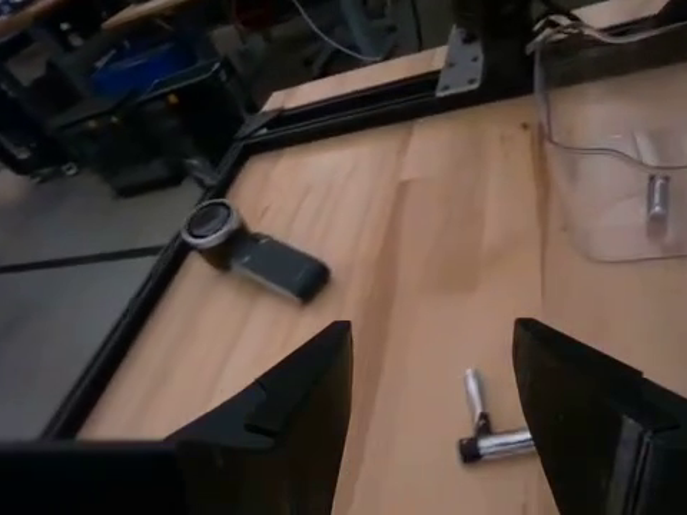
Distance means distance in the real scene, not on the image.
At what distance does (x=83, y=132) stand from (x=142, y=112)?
433 millimetres

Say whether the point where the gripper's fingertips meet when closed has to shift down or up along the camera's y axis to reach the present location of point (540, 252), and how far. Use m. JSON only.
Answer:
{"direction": "up", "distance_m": 0.024}

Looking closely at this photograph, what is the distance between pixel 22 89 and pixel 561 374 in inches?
158.52

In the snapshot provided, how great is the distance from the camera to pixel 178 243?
0.551 meters

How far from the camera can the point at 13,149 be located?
3654 millimetres

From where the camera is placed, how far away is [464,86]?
51.1 cm

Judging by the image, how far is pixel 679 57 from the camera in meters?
0.419

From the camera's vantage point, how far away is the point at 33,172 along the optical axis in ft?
12.353

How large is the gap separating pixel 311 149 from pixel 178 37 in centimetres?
287.1

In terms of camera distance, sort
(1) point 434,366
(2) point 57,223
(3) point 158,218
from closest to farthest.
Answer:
(1) point 434,366 < (3) point 158,218 < (2) point 57,223

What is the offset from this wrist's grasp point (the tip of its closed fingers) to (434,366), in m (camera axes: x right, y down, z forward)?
(0.043, 0.055, 0.206)

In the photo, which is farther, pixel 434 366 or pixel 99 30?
pixel 99 30

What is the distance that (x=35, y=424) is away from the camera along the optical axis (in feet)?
5.991

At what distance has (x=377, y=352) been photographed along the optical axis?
344 millimetres

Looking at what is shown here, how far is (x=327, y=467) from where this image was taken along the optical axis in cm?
8.0

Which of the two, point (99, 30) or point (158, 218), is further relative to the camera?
point (99, 30)

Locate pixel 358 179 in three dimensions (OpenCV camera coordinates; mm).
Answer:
(18, -86, 514)

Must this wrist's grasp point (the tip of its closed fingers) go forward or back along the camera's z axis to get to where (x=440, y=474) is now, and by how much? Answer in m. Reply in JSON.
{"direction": "forward", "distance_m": 0.156}

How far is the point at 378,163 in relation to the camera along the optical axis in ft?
1.698

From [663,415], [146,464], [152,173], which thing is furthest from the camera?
[152,173]

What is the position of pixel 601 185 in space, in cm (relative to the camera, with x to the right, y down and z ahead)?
(21.1, -5.9, 36.0)

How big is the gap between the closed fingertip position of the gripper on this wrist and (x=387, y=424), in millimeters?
213

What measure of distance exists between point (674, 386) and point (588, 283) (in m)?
0.086

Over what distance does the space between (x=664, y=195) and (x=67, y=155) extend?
158.49 inches

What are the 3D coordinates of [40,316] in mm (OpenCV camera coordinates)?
(-1462, 289, 2367)

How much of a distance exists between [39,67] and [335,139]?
3689 millimetres

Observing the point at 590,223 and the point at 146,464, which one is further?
the point at 590,223
